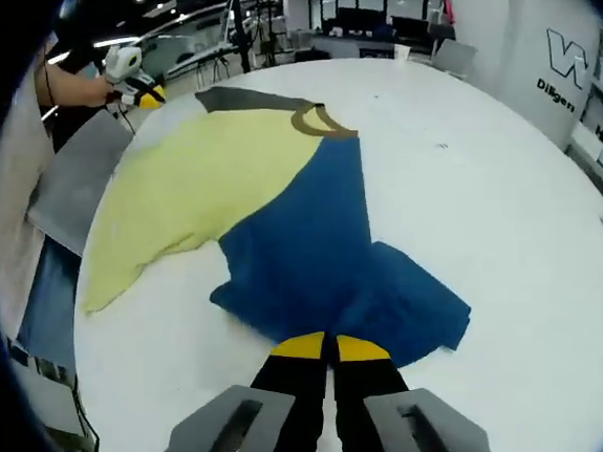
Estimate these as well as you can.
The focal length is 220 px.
The surface at (x=193, y=100) lies at roughly 56 cm from the camera.
In this image, the surface at (x=347, y=154) is behind the surface at (x=329, y=211) by roughly 5 cm.
The distance from the camera to the surface at (x=172, y=124) comes out to 44 cm.
The distance from the camera to the surface at (x=393, y=58) comes out to 169 cm.
Given the surface at (x=295, y=101) and the surface at (x=469, y=195), the farther one from the lens is the surface at (x=295, y=101).
Measured point to point, the surface at (x=393, y=58) and the surface at (x=172, y=124) are 233 cm apart.
